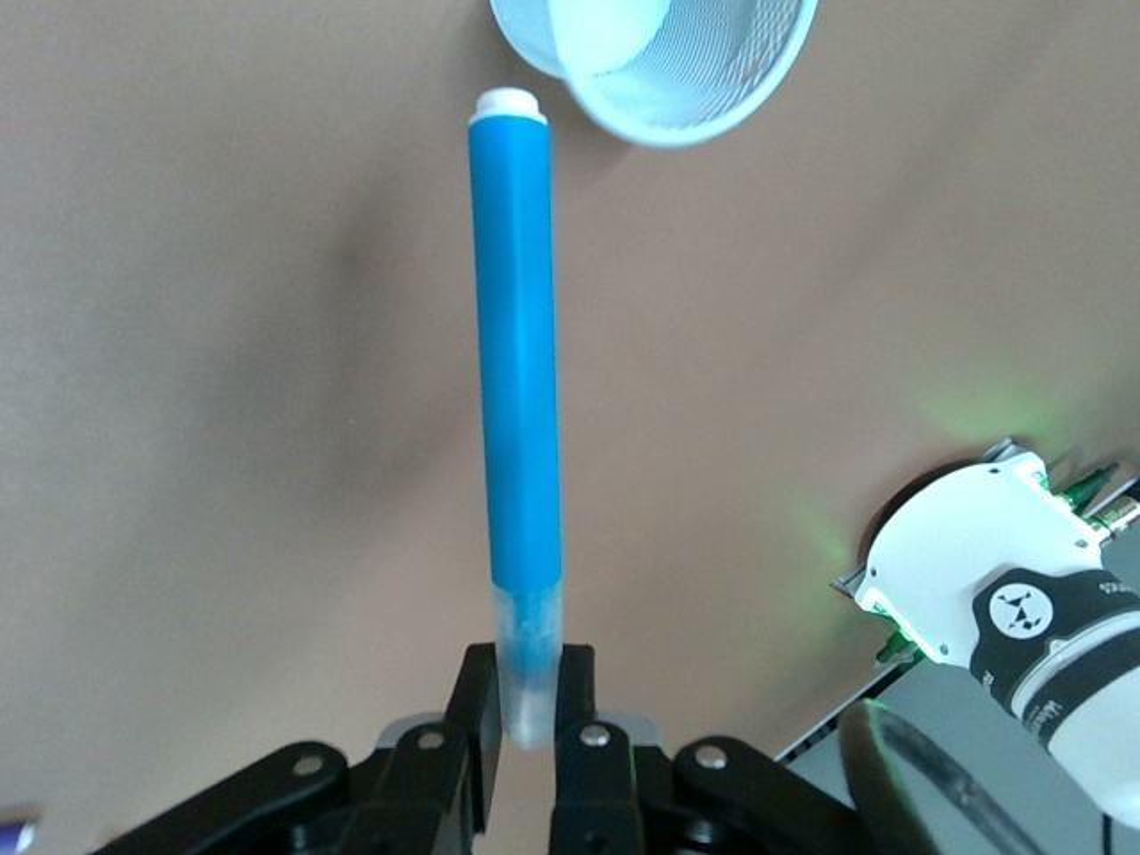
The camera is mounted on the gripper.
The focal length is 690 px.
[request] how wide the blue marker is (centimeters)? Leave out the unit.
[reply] 1.4
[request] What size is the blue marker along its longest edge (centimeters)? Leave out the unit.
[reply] 13.2
